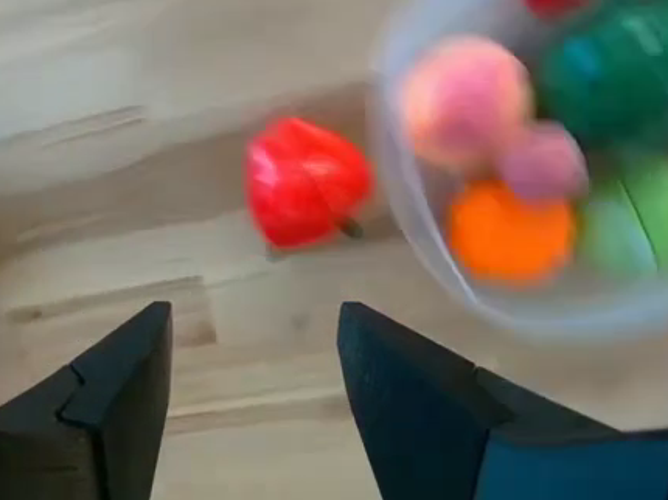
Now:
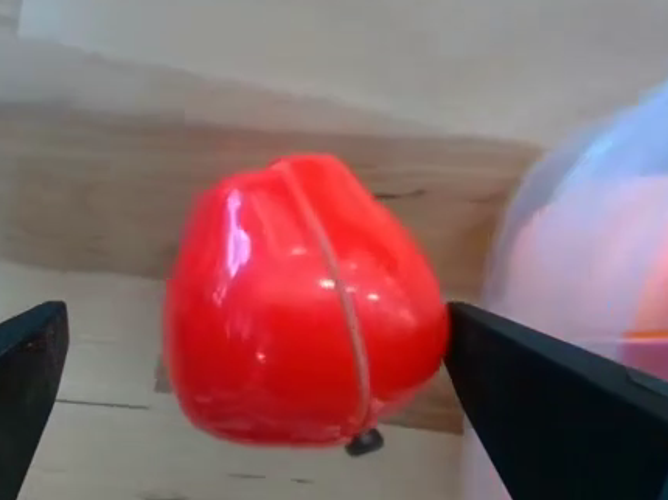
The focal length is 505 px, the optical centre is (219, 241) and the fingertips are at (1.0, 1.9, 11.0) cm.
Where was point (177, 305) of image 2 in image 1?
[250, 201]
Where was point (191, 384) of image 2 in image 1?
[264, 229]
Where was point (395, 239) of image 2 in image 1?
[327, 146]
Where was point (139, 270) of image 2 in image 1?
[240, 205]
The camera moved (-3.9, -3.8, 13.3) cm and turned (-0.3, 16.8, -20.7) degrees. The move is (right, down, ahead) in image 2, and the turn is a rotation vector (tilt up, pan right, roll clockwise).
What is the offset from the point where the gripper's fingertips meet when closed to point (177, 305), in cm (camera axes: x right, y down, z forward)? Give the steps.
Match in image 1: (250, 201)
Lens distortion: small
With the camera's turn undone = (250, 201) rotated by (0.3, -16.8, 20.7) degrees = (116, 184)
Disparity in y = 184 - 305 = -121 px
Pixels from centre = 184 - 241 = -57 px
Depth = (focal length * move down - pixels from centre * move ahead) / disparity = (505 * (-3.8) - (-57) * 13.3) / (-121) = (-1919 - (-758.1)) / (-121) = -1160.9 / (-121) = 9.6 cm
Right of the camera = (x - centre x) * depth / focal length = (177 - 219) * 9.6 / 505 = -0.8 cm
Down from the camera = (y - centre y) * depth / focal length = (305 - 241) * 9.6 / 505 = 1.2 cm
From the fingertips = (right, down, depth) - fingertips = (-0.8, 1.2, 9.6) - (1.0, 1.9, 11.0) = (-1.8, -0.7, -1.4) cm
Between the fingers? maybe
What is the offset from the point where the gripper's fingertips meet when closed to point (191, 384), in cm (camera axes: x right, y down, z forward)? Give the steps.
Match in image 1: (264, 229)
Lens distortion: small
With the camera's turn undone = (264, 229) rotated by (0.3, -16.8, 20.7) degrees = (120, 216)
Disparity in y = 216 - 384 = -168 px
Pixels from centre = 216 - 241 = -25 px
Depth = (focal length * move down - pixels from centre * move ahead) / disparity = (505 * (-3.8) - (-25) * 13.3) / (-168) = (-1919 - (-332.5)) / (-168) = -1586.5 / (-168) = 9.4 cm
Right of the camera = (x - centre x) * depth / focal length = (191 - 219) * 9.4 / 505 = -0.5 cm
Down from the camera = (y - centre y) * depth / focal length = (384 - 241) * 9.4 / 505 = 2.7 cm
From the fingertips = (right, down, depth) - fingertips = (-0.5, 2.7, 9.4) - (1.0, 1.9, 11.0) = (-1.5, 0.8, -1.6) cm
Between the fingers? yes
